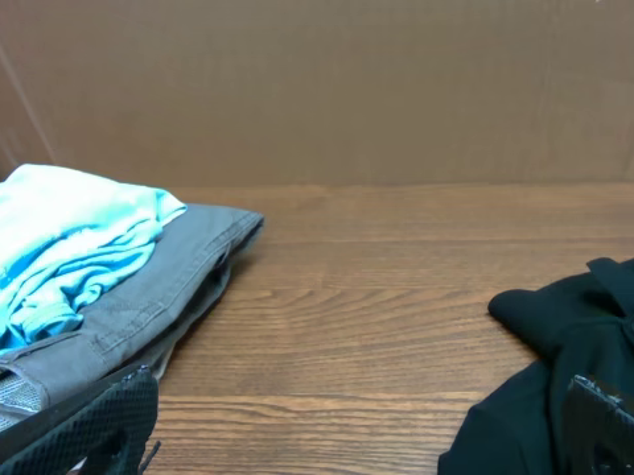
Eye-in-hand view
If the light blue garment @ [49, 235] were shoved to the left across the picture, would it head toward the edge or the middle?
=> The edge.
If only the right half of the picture were blacked out, would the cloth @ [630, 325] be mostly blacked out too?
=> Yes.
